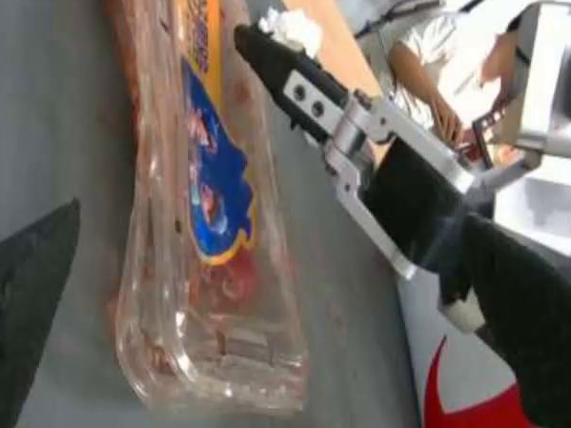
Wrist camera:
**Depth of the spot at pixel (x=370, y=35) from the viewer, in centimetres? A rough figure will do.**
221

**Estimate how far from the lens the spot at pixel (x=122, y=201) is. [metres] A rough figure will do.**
0.18

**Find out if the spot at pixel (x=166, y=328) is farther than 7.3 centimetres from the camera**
Yes

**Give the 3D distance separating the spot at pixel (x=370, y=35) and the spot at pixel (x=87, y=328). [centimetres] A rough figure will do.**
221

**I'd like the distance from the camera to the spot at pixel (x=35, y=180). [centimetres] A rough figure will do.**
14

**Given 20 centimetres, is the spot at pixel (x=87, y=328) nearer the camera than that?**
Yes

